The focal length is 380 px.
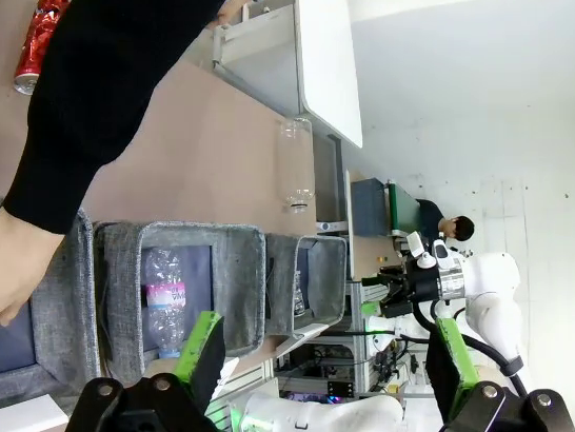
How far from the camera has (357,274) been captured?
2.034 metres

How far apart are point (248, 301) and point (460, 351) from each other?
58.5cm

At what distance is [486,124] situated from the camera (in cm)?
301.8

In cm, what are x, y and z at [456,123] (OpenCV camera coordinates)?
(151.7, -84.4, 315.3)

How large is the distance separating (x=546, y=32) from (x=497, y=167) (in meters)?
1.481

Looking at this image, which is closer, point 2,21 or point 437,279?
point 2,21

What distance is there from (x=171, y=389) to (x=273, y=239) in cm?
71.3

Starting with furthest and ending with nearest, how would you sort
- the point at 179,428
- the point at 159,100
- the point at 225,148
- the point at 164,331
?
the point at 225,148, the point at 159,100, the point at 164,331, the point at 179,428

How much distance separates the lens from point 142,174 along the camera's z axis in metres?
0.563

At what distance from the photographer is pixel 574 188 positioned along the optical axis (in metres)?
2.630

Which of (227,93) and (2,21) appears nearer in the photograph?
(2,21)

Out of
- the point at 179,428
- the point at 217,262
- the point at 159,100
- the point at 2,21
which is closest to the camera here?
the point at 179,428

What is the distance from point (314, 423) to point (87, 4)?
36.84 inches

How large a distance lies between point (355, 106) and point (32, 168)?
1.617m

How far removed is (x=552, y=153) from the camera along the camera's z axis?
273.0cm

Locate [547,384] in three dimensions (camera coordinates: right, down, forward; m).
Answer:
(2.304, 1.483, 2.604)

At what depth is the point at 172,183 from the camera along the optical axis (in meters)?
0.619

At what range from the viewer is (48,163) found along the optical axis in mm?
239

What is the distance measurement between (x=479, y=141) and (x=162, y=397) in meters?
3.510

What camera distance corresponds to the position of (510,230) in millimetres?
2936

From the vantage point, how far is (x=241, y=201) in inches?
31.24

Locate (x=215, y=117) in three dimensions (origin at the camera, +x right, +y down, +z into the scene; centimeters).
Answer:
(-14.4, -19.6, 73.6)
